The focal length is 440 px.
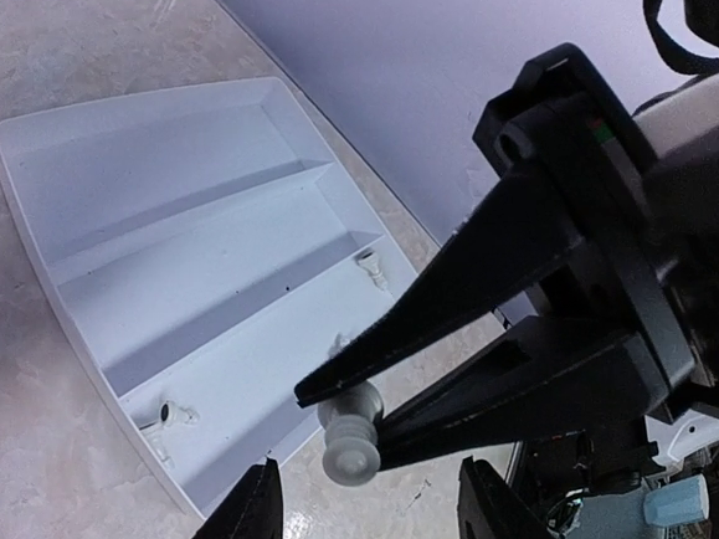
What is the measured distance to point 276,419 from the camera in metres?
0.277

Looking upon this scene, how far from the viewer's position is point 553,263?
8.2cm

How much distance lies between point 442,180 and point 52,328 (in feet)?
1.502

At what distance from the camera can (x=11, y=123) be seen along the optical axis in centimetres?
20.7

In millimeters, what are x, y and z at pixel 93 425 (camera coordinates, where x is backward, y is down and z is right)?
(-202, 87, -147)

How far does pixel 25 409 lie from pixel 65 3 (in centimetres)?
36.3

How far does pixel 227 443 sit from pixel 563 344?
8.68 inches

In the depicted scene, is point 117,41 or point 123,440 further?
point 117,41

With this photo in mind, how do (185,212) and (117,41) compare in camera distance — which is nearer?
(185,212)

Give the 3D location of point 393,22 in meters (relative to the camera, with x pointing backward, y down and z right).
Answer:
(-0.454, -0.286, 0.038)

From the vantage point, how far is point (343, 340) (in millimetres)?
339

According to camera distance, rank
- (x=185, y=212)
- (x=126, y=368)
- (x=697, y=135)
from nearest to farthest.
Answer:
(x=697, y=135)
(x=126, y=368)
(x=185, y=212)

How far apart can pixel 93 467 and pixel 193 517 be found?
6.3cm

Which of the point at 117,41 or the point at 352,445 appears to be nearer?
the point at 352,445

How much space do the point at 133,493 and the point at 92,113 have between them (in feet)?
0.836

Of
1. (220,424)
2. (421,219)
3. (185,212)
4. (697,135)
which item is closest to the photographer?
(697,135)

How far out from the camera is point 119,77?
12.23 inches

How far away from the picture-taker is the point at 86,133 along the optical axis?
270mm

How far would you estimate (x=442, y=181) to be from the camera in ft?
1.774

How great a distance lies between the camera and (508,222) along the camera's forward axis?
85mm

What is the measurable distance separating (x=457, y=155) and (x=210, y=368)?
386 mm

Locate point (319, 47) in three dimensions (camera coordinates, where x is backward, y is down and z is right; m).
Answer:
(-0.506, -0.280, -0.051)

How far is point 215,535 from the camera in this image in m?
0.064
